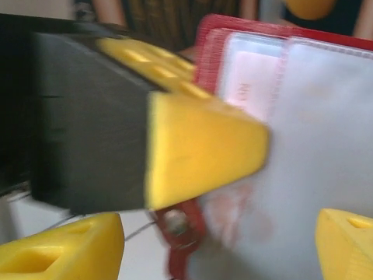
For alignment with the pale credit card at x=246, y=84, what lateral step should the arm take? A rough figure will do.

My estimate is 9 mm to the right.

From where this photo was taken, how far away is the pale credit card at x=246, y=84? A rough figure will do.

Close to 96 mm.

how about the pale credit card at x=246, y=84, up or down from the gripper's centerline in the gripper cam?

Shift up, then it points at the pale credit card at x=246, y=84.

